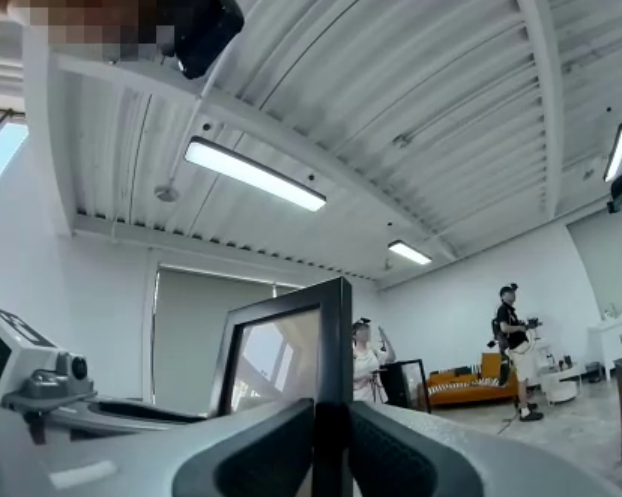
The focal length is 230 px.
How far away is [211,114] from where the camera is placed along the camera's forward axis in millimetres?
1363

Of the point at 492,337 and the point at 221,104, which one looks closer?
the point at 221,104

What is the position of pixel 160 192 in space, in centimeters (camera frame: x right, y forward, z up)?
(-112.7, 157.1, 44.7)

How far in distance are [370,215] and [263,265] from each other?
5.545 feet

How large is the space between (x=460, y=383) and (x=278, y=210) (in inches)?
155.29

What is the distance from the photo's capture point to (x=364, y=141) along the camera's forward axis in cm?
185.8

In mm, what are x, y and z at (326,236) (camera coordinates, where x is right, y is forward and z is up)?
(219, 3188, 172)

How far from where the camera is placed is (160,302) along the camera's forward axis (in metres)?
2.478

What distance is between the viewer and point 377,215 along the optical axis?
2.815 m

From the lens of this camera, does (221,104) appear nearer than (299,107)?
Yes

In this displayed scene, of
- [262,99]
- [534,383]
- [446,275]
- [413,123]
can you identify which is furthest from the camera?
[446,275]

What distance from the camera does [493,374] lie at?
263.8 centimetres

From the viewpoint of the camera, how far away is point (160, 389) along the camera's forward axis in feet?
6.596

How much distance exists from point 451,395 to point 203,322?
157.01 inches

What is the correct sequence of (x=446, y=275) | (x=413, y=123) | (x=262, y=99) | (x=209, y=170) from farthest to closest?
(x=446, y=275) > (x=209, y=170) > (x=413, y=123) > (x=262, y=99)

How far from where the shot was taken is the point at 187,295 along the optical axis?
9.008ft

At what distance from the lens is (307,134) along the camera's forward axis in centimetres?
176.9

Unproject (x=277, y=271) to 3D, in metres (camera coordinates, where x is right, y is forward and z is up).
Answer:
(-0.534, 3.537, -0.345)

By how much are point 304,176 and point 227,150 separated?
84.0 centimetres

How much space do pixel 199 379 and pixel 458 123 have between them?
3820 mm

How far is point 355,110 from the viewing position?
1.602m

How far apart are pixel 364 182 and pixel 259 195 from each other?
105.8 centimetres

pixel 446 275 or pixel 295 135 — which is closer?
pixel 295 135
